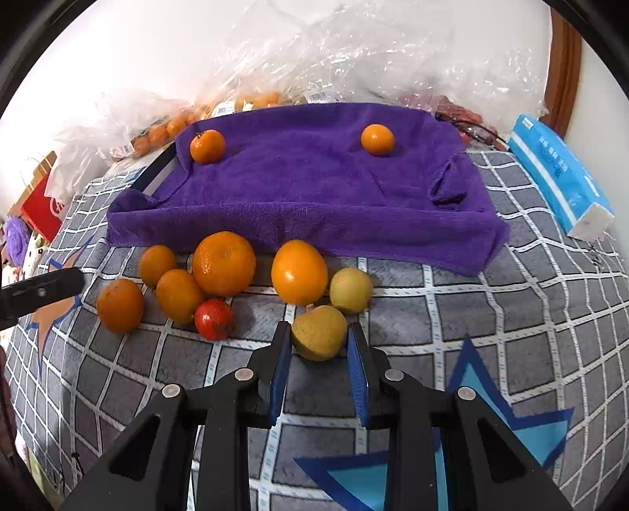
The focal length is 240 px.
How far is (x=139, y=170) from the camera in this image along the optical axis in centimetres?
28.7

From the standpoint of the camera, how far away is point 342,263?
0.505 ft

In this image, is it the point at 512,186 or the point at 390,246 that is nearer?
the point at 390,246

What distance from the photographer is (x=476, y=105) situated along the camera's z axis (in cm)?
26.0

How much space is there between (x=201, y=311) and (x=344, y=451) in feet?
0.344

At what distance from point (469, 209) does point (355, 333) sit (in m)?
0.117

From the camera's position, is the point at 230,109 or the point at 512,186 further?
the point at 230,109

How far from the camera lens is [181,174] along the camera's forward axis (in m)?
0.238

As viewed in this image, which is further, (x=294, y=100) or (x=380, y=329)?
(x=294, y=100)

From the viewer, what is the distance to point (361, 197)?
185 millimetres

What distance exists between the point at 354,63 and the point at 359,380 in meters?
0.332

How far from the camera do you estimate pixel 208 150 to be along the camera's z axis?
22.8 centimetres

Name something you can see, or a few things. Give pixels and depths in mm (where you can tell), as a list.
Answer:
- purple towel (314,184): 201 mm
- small red fruit (213,318): 121 mm
- red bag (39,204)
- blue tissue pack (558,177)

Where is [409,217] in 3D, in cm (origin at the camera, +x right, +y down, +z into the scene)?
(5.1, -2.8, 12.7)

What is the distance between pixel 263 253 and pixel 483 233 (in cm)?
14.4

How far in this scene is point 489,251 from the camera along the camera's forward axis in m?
0.127

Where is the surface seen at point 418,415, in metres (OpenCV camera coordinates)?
(0.028, 0.041, 0.054)

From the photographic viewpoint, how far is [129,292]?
130 millimetres
